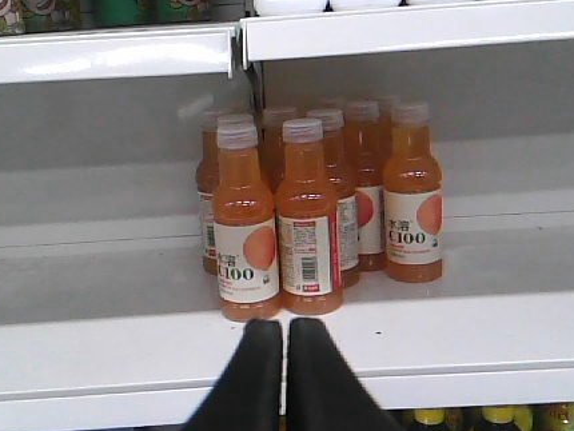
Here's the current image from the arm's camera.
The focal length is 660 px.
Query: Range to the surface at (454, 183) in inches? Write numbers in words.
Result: Thirty-five inches.
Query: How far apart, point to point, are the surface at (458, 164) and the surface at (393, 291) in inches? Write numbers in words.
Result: Nine inches.
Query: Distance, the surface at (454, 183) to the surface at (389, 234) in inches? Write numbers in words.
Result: Seven inches.
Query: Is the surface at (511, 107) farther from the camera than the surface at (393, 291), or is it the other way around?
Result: The surface at (511, 107).
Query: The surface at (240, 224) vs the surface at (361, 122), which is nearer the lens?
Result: The surface at (240, 224).
